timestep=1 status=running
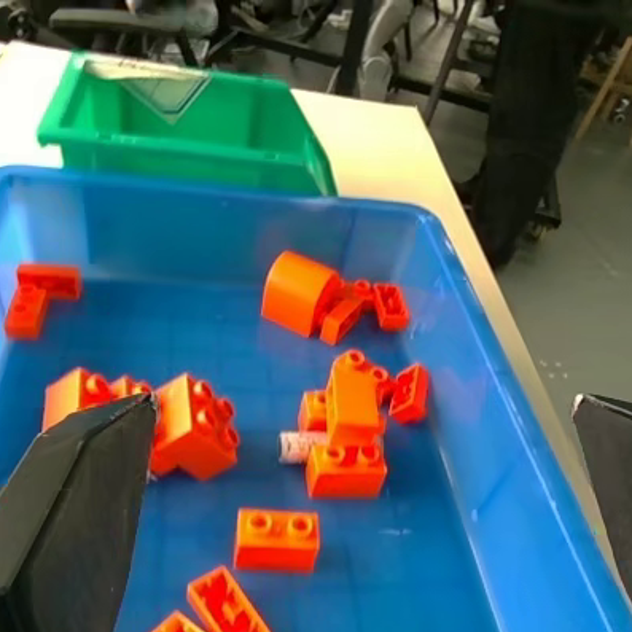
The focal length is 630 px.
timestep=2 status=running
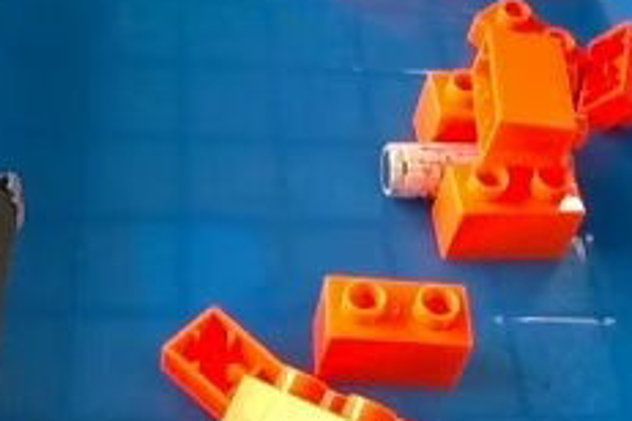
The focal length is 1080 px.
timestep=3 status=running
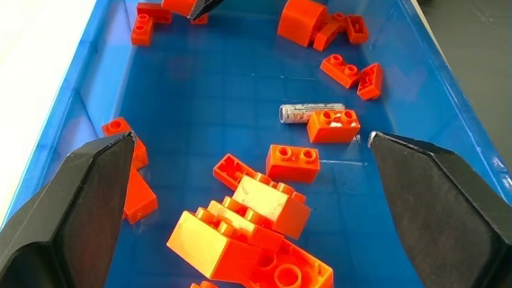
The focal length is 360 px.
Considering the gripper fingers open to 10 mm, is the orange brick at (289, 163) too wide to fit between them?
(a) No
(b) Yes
b
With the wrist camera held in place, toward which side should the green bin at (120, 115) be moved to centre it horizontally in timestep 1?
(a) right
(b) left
a
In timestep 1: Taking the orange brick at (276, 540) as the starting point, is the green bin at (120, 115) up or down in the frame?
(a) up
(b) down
a
